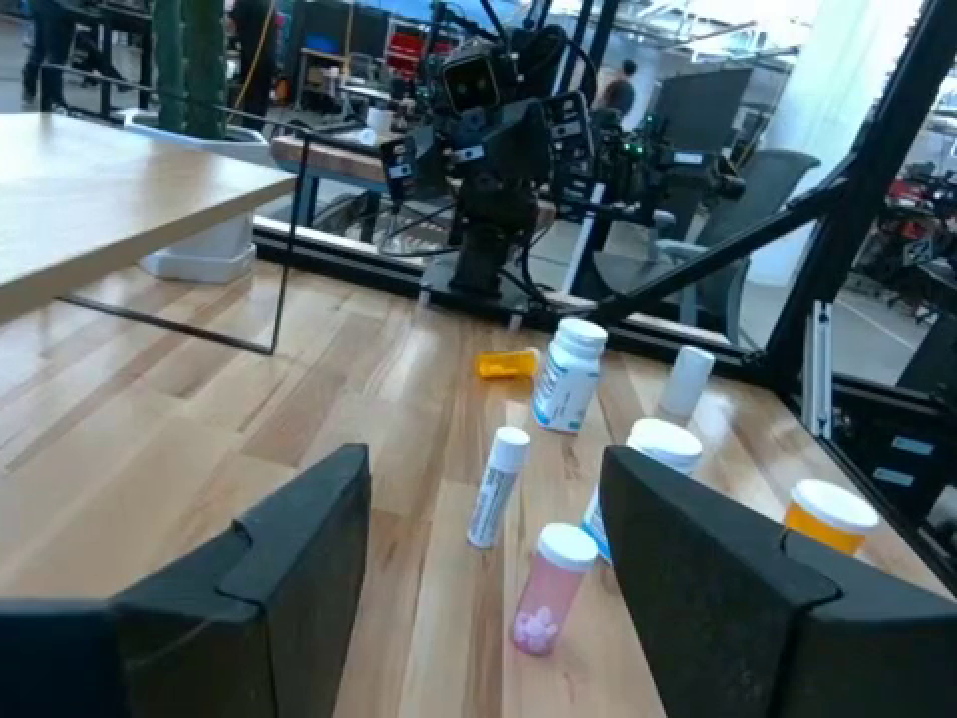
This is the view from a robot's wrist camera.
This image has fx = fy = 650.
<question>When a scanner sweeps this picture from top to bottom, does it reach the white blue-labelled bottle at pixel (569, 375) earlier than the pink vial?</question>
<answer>Yes.</answer>
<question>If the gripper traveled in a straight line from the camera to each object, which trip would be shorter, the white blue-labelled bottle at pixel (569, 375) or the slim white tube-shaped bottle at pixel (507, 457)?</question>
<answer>The slim white tube-shaped bottle.</answer>
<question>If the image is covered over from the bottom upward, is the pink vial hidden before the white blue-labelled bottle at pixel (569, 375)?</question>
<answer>Yes.</answer>
